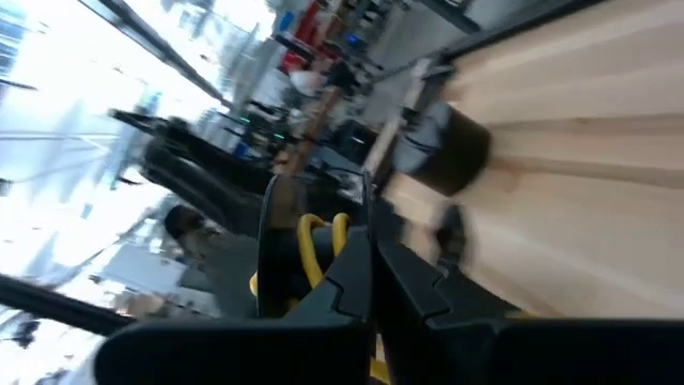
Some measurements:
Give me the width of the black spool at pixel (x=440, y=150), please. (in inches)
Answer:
3.9 in
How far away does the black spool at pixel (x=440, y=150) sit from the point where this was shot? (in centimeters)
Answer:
40.7 cm
